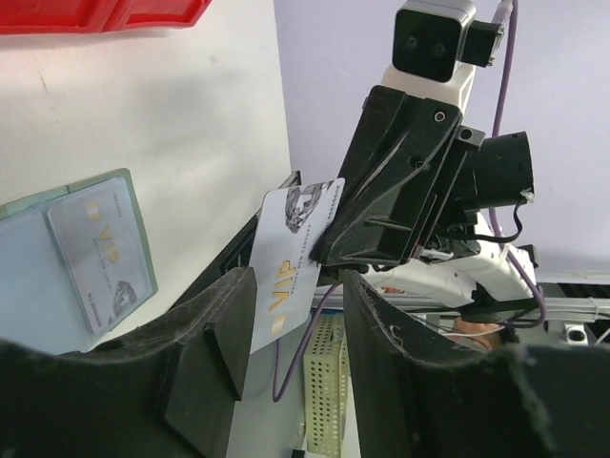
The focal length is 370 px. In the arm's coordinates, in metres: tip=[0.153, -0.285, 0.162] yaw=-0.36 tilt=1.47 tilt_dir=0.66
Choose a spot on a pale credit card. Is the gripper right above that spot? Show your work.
Pale credit card: pixel (297, 214)
Spot straight below the gripper: (267, 273)
Error right in the picture ~ 0.001 m
Error up in the picture ~ 0.024 m
Picture right, in the arm's axes = (cos(yaw), sin(yaw)) = (cos(-0.36), sin(-0.36)) = (0.936, -0.352)
Picture up, in the arm's axes = (-sin(yaw), cos(yaw)) = (0.352, 0.936)
Move = error right * picture right + error up * picture up = 0.001 * (0.936, -0.352) + 0.024 * (0.352, 0.936) = (0.009, 0.022) m
Goal = tip + move = (0.153, -0.285) + (0.009, 0.022) = (0.162, -0.263) m
Distance to move = sqrt(0.009**2 + 0.022**2) = 0.024 m
Lined up (within 0.02 m)? 0.024 >= 0.02, so no
